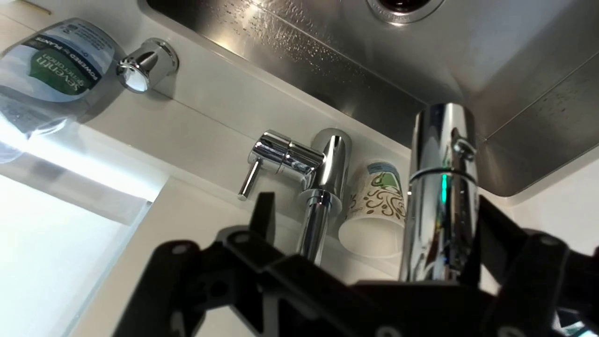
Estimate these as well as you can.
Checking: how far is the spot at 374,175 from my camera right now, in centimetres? 45.3
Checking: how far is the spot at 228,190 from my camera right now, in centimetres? 42.7
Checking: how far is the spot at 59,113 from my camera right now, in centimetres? 35.0
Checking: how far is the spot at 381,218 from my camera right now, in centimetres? 39.3
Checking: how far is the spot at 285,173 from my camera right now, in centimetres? 41.9
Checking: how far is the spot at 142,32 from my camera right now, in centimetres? 40.7
